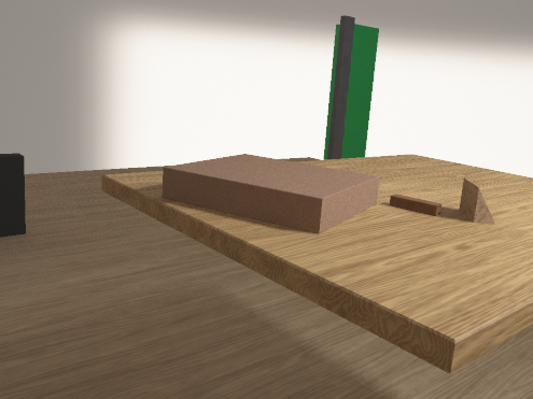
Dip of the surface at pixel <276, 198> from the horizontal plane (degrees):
90
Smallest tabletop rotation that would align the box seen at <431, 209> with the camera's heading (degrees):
51
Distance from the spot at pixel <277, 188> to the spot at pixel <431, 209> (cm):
26.1
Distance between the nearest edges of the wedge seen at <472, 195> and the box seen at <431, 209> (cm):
4.0
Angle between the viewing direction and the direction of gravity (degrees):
76
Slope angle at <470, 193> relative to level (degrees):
90
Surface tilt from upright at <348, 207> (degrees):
0
